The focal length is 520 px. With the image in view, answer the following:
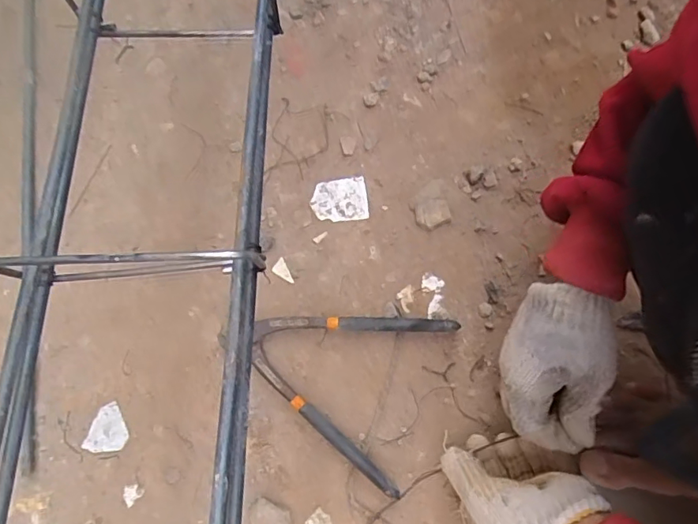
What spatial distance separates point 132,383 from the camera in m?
0.512

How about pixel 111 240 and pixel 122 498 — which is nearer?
pixel 122 498

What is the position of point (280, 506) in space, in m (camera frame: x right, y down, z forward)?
(-0.061, 0.217, 0.464)

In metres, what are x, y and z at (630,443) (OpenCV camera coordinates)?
(0.234, 0.150, 0.433)

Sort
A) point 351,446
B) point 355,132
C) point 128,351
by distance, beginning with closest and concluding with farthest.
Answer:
point 351,446
point 128,351
point 355,132

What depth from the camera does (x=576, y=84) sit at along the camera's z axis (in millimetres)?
574

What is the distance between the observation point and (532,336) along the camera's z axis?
0.378 metres

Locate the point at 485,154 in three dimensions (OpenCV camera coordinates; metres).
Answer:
(0.149, -0.117, 0.566)

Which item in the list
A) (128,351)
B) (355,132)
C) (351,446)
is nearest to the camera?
(351,446)

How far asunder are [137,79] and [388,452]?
50.7 centimetres

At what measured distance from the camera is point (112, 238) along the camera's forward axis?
55.0 centimetres

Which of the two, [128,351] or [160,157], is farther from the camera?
[160,157]

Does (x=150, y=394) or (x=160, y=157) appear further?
(x=160, y=157)

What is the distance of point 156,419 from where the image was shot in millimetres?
500

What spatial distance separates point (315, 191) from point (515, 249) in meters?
0.217

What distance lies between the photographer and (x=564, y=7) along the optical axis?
610mm

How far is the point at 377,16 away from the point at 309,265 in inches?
12.55

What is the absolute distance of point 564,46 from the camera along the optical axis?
1.919 ft

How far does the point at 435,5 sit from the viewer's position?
632 mm

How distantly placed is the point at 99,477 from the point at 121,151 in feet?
1.122

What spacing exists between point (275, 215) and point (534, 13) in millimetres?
385

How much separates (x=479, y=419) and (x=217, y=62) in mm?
487

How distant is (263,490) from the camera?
47.4 centimetres
